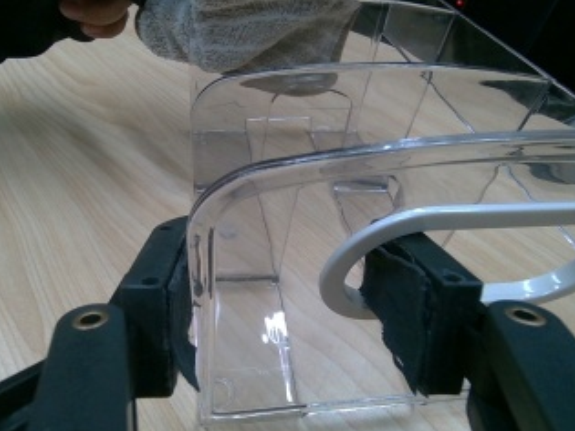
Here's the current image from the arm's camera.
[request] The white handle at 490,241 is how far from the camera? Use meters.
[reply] 0.281 m
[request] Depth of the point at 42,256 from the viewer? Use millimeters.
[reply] 220 mm
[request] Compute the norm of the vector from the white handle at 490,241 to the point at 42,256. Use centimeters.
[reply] 28.6 cm
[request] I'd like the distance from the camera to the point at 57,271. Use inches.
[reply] 8.4 in
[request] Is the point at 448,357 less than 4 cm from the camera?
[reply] no
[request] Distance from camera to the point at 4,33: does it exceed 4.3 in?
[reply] yes
